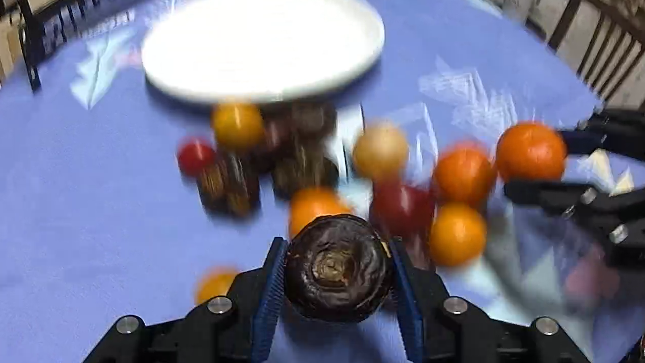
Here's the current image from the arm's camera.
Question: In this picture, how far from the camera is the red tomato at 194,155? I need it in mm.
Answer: Around 198 mm.

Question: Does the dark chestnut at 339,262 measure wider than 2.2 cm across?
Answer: Yes.

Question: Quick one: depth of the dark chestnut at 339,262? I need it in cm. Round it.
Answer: 10 cm from the camera.

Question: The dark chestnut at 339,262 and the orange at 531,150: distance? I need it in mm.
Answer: It's about 119 mm.

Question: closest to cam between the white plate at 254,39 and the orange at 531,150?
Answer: The orange.

